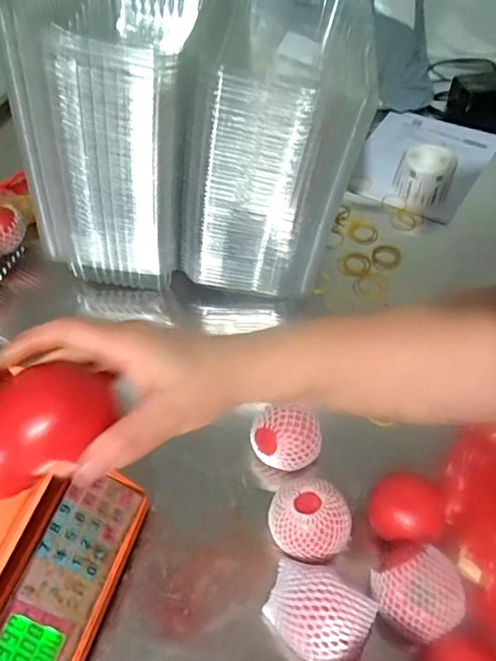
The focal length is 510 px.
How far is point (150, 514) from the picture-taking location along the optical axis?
0.522 m

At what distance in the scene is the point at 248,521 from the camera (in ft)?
1.671

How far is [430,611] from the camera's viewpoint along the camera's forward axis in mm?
407

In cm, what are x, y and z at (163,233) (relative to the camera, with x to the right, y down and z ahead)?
(-10.4, -12.0, 63.5)

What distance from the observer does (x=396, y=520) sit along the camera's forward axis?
46.4 centimetres

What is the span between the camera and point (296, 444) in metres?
0.511

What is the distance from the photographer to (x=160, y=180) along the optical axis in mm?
579

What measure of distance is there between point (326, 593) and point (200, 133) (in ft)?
1.446

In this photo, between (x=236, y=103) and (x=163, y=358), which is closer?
(x=163, y=358)

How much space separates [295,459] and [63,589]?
235 millimetres

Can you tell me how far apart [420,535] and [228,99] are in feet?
1.440

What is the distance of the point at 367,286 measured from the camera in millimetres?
716

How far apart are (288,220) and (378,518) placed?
0.325 meters

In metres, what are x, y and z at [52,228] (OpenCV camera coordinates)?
(-0.243, -0.127, 0.637)

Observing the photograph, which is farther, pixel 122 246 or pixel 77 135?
pixel 122 246

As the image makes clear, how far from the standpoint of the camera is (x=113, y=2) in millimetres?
661

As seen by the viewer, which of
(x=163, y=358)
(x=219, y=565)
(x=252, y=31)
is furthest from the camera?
(x=252, y=31)

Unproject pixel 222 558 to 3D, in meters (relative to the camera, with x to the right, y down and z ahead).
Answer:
(-0.024, 0.216, 0.487)

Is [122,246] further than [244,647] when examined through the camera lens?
Yes

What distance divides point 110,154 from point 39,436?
37.0cm

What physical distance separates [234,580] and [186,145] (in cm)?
43.0

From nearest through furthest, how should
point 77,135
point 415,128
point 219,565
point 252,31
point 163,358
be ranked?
1. point 163,358
2. point 219,565
3. point 77,135
4. point 252,31
5. point 415,128

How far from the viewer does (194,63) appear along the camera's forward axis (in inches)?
18.36
